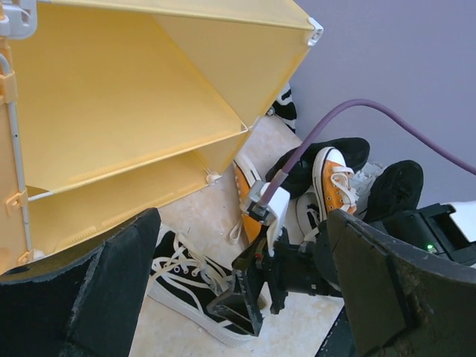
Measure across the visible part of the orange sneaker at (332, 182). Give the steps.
Real span ≈ 7.1 cm
Edges: (314, 186), (349, 179)
Apparent span = √((349 - 314)² + (186 - 179)²) = 36 px
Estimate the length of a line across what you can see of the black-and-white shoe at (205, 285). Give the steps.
Real span ≈ 9.1 cm
Edges: (186, 316), (219, 264)
Apparent span = √((219 - 186)² + (316 - 264)²) = 62 px
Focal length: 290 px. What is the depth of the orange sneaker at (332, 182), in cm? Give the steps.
Distance = focal length × real span / apparent span = 290 × 7.1 / 36 = 57.2 cm
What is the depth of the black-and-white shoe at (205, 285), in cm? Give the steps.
Distance = focal length × real span / apparent span = 290 × 9.1 / 62 = 42.6 cm
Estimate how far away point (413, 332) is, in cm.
7.1
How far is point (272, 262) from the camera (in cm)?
32.0
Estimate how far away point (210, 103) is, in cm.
50.8
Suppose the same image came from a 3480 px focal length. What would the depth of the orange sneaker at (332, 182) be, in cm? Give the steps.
Distance = focal length × real span / apparent span = 3480 × 7.1 / 36 = 686.3 cm
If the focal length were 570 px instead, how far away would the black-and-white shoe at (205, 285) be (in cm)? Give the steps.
Distance = focal length × real span / apparent span = 570 × 9.1 / 62 = 83.7 cm
